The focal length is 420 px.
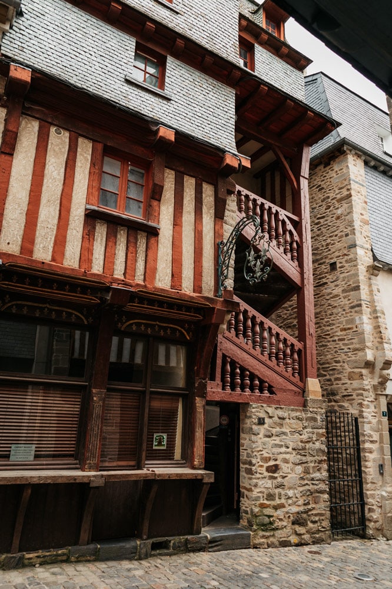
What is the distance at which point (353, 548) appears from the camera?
6.61 metres

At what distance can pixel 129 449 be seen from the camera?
5336mm

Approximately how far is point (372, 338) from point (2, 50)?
7.58 meters

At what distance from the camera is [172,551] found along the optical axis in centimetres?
527

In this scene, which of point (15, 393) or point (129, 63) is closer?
point (15, 393)

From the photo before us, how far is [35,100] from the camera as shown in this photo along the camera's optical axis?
202 inches

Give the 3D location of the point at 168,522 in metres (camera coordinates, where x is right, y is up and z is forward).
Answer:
(-0.35, -2.91, 5.41)

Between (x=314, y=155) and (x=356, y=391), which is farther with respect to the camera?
(x=314, y=155)

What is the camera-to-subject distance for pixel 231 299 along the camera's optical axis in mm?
5965

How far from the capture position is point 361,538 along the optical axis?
7.39m

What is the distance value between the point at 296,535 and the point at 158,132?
6091 millimetres

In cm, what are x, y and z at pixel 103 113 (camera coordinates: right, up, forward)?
(-120, 235, 552)

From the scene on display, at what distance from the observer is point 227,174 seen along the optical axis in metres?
6.46

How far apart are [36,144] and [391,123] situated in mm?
3927

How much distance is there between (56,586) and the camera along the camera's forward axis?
3973 mm

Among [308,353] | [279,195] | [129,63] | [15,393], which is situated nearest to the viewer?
[15,393]

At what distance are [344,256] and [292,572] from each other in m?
5.96

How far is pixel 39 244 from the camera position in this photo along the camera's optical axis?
4812 millimetres

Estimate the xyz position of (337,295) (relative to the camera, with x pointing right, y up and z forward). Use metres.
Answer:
(2.96, -0.02, 8.88)

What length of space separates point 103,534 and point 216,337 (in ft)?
9.17

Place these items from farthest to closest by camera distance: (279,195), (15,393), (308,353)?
(279,195) > (308,353) > (15,393)

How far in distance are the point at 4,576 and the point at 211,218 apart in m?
4.86

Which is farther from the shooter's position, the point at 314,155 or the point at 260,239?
the point at 314,155
